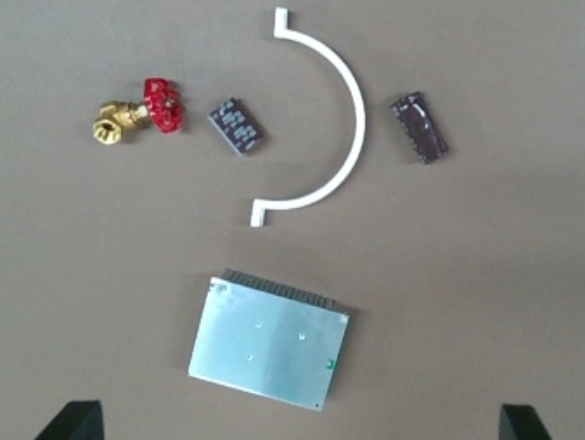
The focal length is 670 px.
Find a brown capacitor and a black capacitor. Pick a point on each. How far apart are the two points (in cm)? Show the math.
Brown capacitor: at (419, 129), depth ≈ 60.1 cm
Black capacitor: at (237, 127), depth ≈ 60.0 cm
Difference across the image ≈ 16.2 cm
Depth difference = 60.1 − 60.0 = 0.1 cm
Straight-line distance = √(difference across the image² + depth difference²) = √(16.2² + 0.1²) = 16.2 cm
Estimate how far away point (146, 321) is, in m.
0.656
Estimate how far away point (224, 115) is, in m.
0.599
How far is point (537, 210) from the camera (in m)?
0.632
